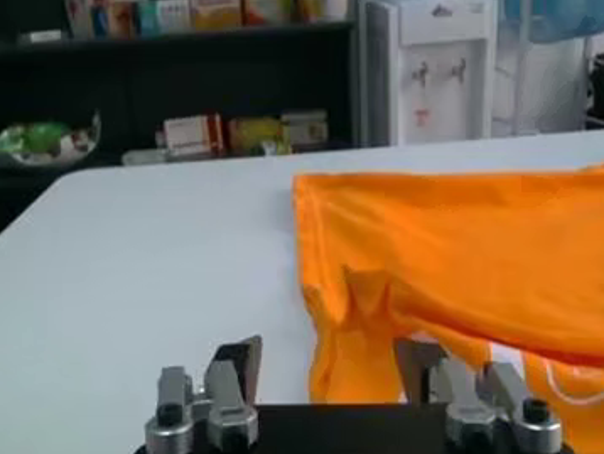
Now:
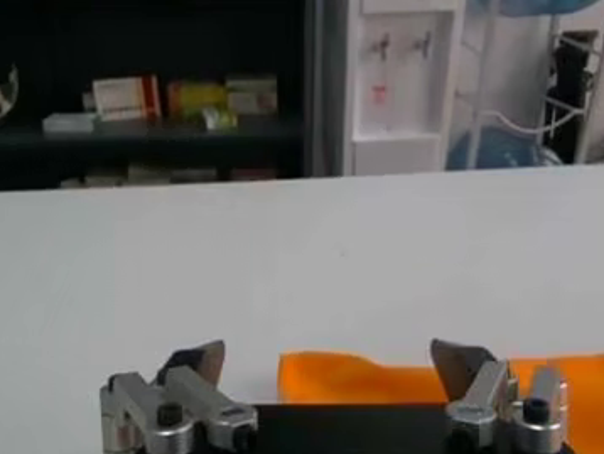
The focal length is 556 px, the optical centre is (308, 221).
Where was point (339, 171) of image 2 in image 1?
hidden
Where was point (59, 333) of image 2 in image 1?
[180, 235]
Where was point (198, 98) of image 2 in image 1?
[257, 132]
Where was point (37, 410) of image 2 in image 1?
[173, 269]
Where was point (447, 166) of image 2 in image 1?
hidden
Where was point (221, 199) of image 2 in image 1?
[287, 164]
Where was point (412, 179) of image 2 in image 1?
[437, 147]
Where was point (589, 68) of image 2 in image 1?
out of view
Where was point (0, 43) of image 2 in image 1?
[87, 92]
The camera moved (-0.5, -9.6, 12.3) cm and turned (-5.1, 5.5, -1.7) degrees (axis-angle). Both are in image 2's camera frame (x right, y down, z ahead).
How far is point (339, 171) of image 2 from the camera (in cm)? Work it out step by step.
Match in image 1: hidden, so can't triangulate
Depth by eye ≈ 154.4 cm
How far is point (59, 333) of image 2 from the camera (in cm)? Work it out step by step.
Match in image 1: (180, 235)
Lens distortion: small
With the camera's turn undone = (180, 235) rotated by (5.1, -5.5, 1.7) degrees = (122, 180)
Shift in y = 180 - 333 = -153 px
Pixels from centre = 180 - 221 = -41 px
Depth = (focal length · move down - pixels from centre · move ahead) / shift = (556 · (-9.6) - (-41) · 12.3) / (-153) = (-5337.6 - (-504.3)) / (-153) = -4833.3 / (-153) = 31.6 cm
